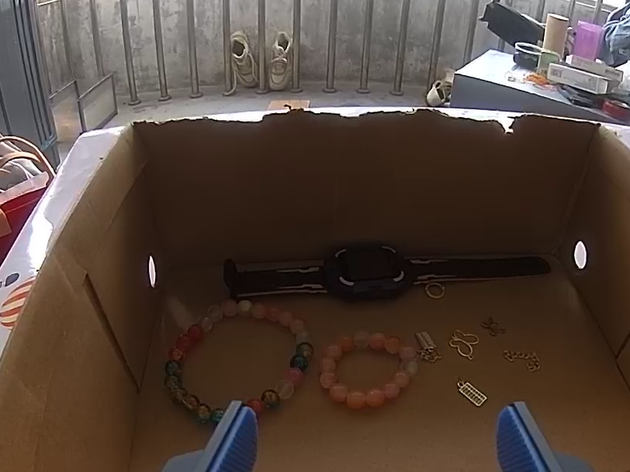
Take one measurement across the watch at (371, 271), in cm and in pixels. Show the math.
True size ≈ 22.9 cm
Edge pixels: (224, 281), (546, 260)
Size in pixels = √((546 − 224)² + (281 − 260)²) = 323 px
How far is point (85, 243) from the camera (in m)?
0.185
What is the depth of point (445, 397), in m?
0.253
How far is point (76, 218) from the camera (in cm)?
17.7
